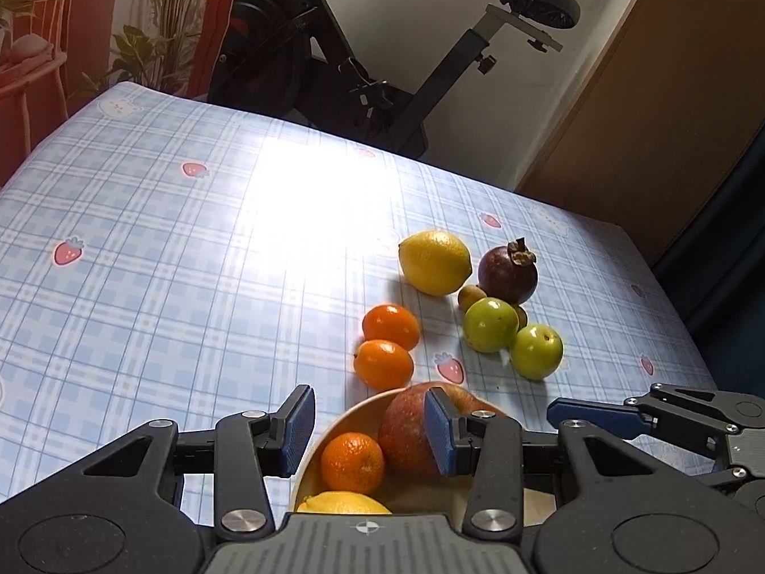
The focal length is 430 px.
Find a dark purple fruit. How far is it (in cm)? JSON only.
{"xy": [507, 273], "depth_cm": 37.1}
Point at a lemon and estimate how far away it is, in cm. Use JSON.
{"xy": [435, 260], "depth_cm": 34.4}
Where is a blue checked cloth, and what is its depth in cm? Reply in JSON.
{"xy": [180, 260], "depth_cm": 30.6}
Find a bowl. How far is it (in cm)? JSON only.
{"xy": [444, 493], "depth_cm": 25.1}
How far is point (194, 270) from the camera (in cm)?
30.6
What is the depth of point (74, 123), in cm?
37.0
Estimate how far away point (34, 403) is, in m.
0.194
